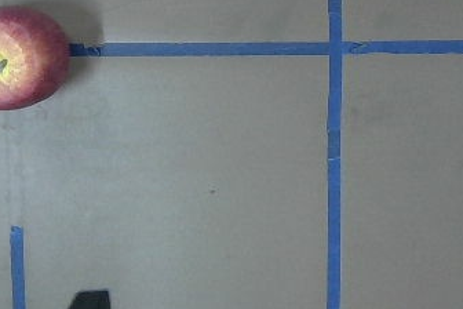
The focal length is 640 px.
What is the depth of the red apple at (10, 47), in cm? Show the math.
True size ~ 7.0 cm
Edges: (10, 7), (10, 109)
Apparent size = 109 - 7 = 102 px
Distance = focal length * true size / apparent size = 640 * 7.0 / 102 = 43.9 cm
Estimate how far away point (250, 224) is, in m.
0.494
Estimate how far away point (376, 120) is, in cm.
48.6
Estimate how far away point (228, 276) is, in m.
0.497
